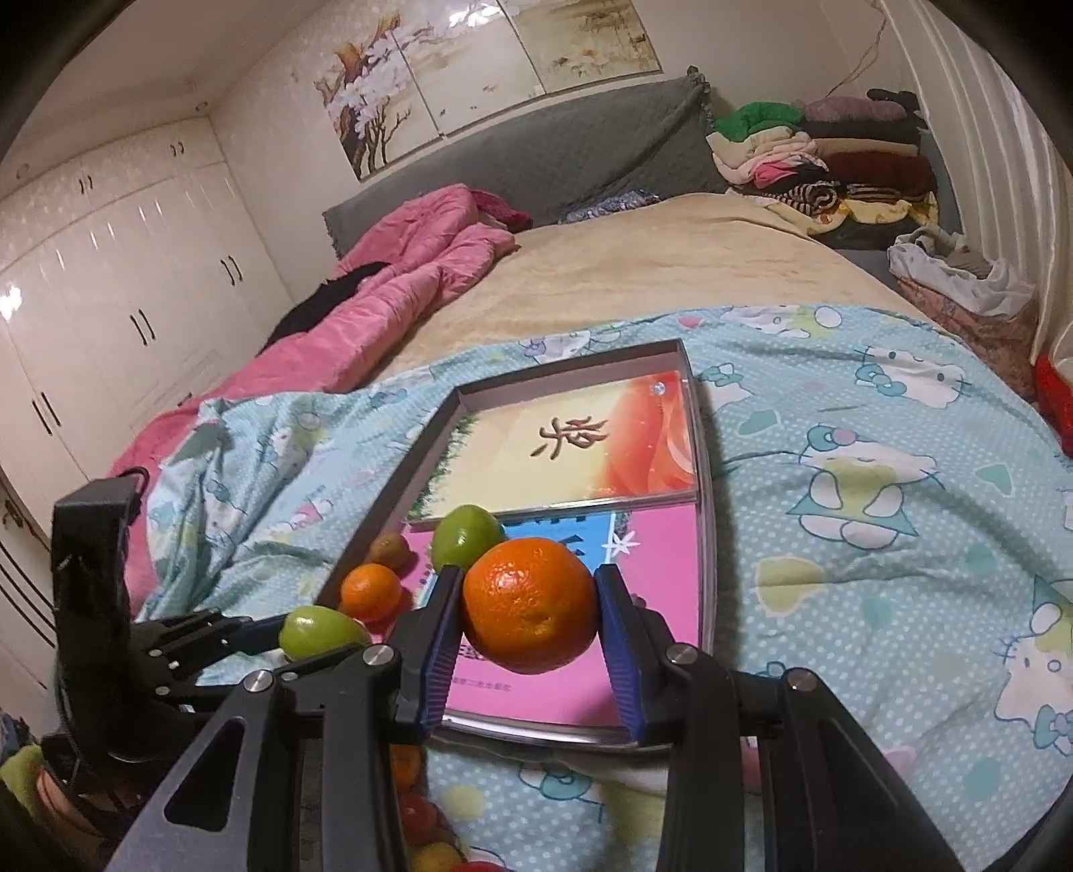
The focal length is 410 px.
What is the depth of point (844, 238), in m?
0.903
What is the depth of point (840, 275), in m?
0.414
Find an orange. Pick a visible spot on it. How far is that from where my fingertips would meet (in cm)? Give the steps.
Where the fingertips would meet: at (535, 582), depth: about 12.9 cm
Orange: at (529, 608), depth: about 9.7 cm
Forward = object depth - fingertip depth = 9.7 - 12.9 = -3.2 cm
Right of the fingertips: about -0.2 cm
Down from the fingertips: about -0.3 cm
Distance = sqrt(forward^2 + right^2 + down^2) = sqrt((-3.2)^2 + (-0.2)^2 + (-0.3)^2) = 3.2 cm
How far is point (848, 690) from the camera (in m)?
0.112
